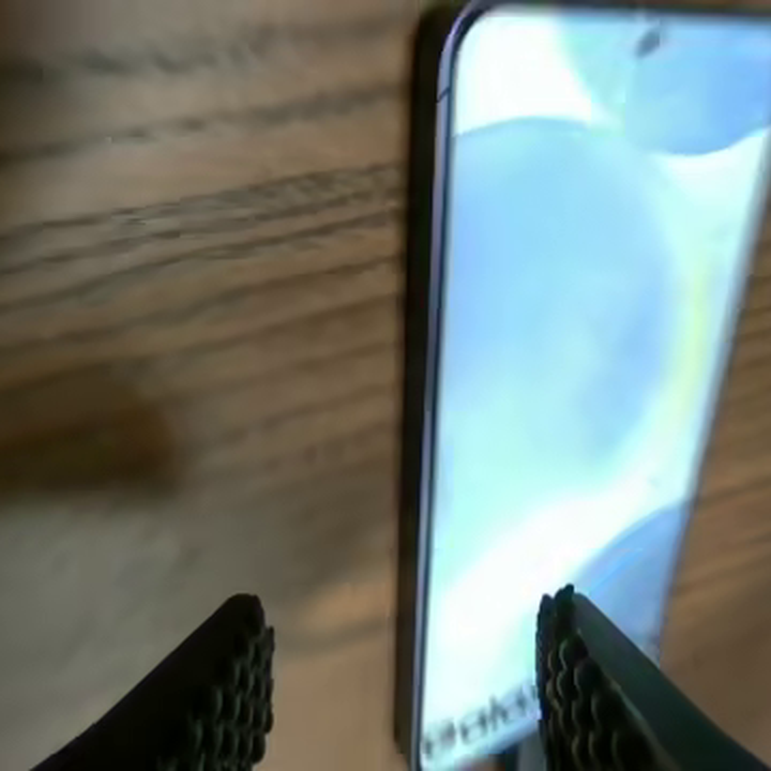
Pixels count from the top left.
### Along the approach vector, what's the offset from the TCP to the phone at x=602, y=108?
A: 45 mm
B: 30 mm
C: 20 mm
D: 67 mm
A

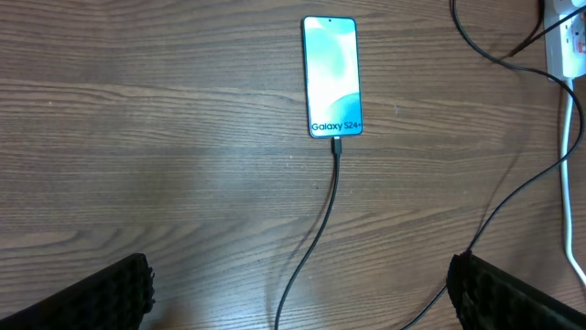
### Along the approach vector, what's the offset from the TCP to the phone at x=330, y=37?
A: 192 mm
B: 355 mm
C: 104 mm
B

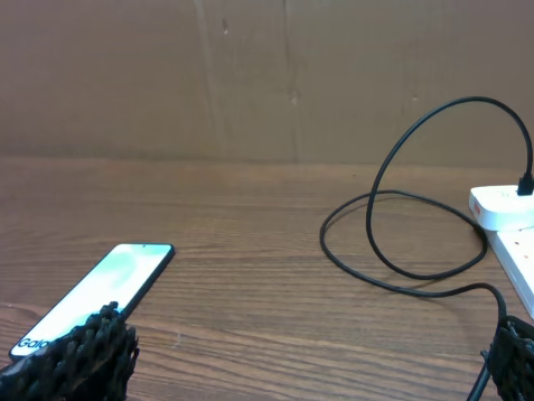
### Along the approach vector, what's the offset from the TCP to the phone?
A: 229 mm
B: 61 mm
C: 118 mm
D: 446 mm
A

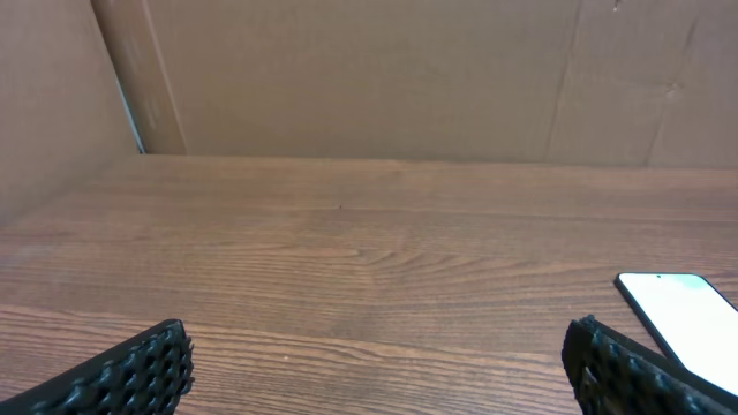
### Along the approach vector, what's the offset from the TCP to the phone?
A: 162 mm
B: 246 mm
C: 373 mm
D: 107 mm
A

